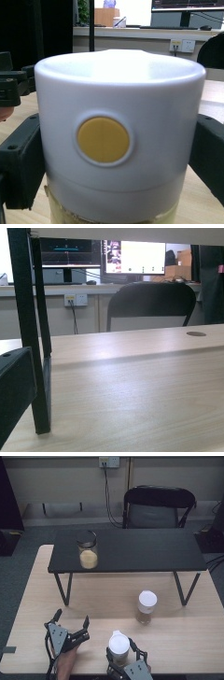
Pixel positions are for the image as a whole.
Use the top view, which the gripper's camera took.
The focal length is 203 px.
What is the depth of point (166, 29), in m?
1.511
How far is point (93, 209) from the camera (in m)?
0.070
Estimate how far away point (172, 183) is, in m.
0.071
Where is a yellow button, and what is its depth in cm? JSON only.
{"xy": [103, 139], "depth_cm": 5.9}
